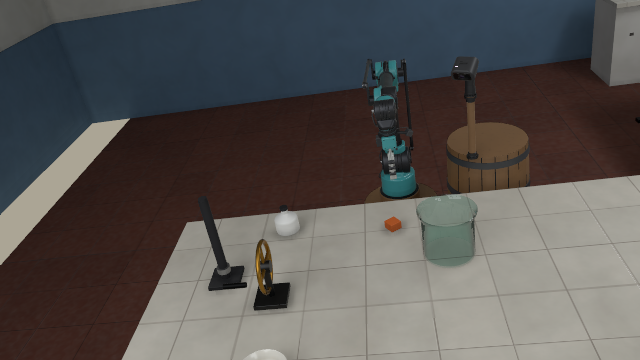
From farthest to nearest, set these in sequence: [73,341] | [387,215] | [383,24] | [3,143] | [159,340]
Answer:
[383,24] → [3,143] → [73,341] → [387,215] → [159,340]

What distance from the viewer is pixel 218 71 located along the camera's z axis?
6315 millimetres

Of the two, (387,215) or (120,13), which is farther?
(120,13)

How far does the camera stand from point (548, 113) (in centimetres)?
499.3

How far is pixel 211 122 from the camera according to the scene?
6133 millimetres

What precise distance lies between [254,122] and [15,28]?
8.216ft

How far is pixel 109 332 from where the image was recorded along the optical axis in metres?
3.391

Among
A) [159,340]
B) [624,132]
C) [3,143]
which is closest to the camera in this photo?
[159,340]

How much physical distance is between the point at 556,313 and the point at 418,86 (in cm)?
454.8

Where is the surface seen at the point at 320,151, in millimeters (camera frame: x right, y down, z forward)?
(5, -257, 5073)

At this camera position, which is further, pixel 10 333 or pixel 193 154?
pixel 193 154

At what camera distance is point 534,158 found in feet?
14.292

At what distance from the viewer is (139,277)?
150.95 inches

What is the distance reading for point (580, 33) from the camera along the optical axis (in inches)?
230.86

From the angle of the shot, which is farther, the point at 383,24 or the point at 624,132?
the point at 383,24

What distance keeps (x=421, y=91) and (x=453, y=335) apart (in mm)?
4460

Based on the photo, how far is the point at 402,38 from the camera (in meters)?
6.004

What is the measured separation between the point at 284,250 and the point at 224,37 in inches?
170.94

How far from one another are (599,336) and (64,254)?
149.11 inches

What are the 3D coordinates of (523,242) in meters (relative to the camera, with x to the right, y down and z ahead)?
(0.756, 0.232, 2.086)

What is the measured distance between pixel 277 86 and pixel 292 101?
26.0 centimetres

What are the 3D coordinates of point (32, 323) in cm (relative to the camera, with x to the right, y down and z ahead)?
(-183.5, 91.6, 358.7)

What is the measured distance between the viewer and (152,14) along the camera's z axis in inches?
237.88
